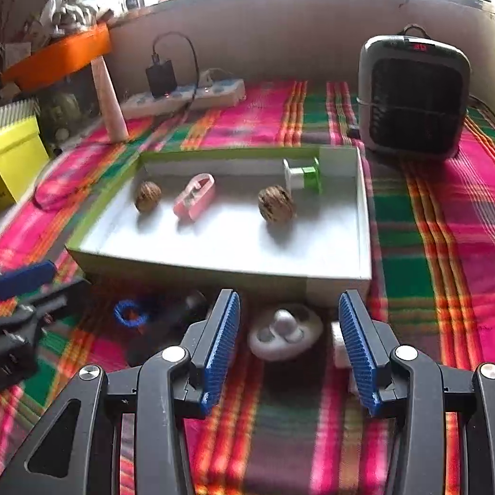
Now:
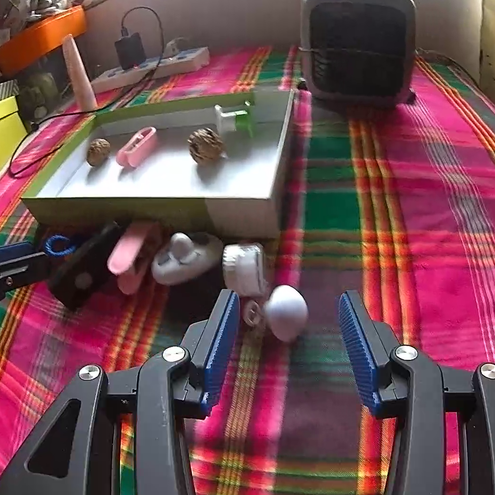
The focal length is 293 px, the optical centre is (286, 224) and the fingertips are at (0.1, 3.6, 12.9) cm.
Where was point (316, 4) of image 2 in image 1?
[378, 58]
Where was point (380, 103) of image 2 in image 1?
[431, 159]
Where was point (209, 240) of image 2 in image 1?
[308, 315]
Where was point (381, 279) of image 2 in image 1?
[454, 341]
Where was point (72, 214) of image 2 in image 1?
[133, 272]
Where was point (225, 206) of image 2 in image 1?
[326, 284]
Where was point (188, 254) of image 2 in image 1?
[293, 332]
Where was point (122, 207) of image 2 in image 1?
[204, 274]
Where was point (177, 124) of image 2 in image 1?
[234, 172]
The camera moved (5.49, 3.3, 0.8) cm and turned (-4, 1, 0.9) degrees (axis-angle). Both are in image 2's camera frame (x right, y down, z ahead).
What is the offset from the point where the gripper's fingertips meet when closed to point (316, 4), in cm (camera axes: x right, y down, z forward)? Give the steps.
Same point in image 1: (378, 58)
Lens distortion: too large to triangulate
Estimated depth ≈ 22.1 cm
Right of the camera ≈ 2.9 cm
Down from the camera ≈ -21.0 cm
From the fingertips = (right, down, depth) - fingertips = (2.9, -21.0, 22.1) - (0.1, 3.6, 12.9) = (2.8, -24.6, 9.2) cm
Between the fingers? no
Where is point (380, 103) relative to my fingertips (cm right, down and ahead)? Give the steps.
Same point in image 1: (431, 159)
Lens distortion: too large to triangulate
Estimated depth ≈ 27.9 cm
Right of the camera ≈ 9.8 cm
Down from the camera ≈ -12.6 cm
From the fingertips = (right, down, depth) - fingertips = (9.8, -12.6, 27.9) - (0.1, 3.6, 12.9) = (9.7, -16.2, 15.0) cm
Between the fingers? no
